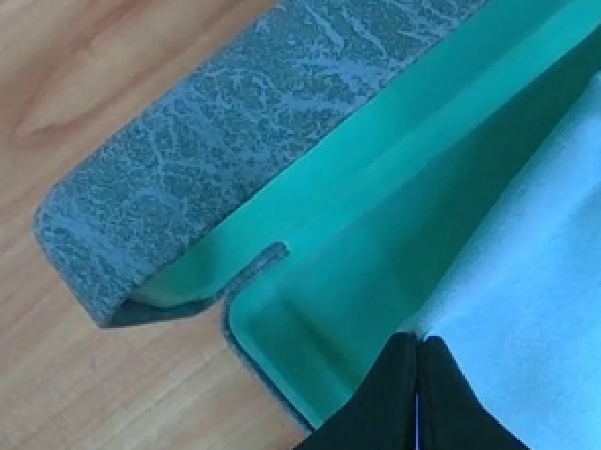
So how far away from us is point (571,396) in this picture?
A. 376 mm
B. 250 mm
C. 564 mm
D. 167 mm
D.
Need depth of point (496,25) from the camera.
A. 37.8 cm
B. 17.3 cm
B.
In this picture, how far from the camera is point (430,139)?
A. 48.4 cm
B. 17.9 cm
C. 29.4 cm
B.
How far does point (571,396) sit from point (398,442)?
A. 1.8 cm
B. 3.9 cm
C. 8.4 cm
C.
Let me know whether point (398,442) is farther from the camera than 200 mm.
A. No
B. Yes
A.
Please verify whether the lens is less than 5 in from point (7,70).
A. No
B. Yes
A.
